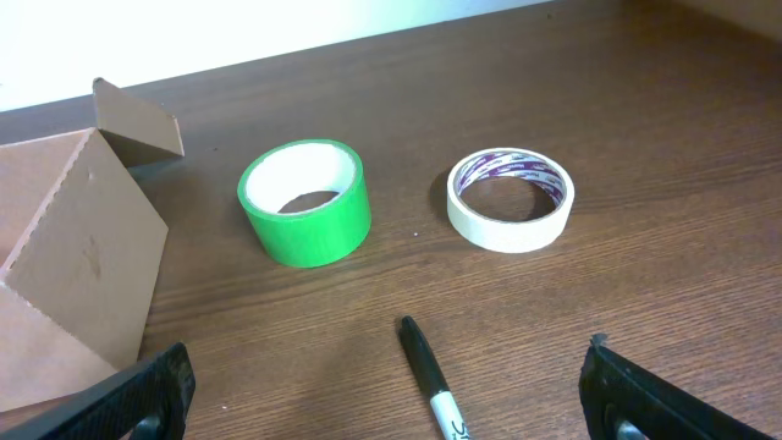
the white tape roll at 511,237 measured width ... 8.5 cm
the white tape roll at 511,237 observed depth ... 27.0 cm
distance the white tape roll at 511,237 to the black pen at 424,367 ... 10.8 cm
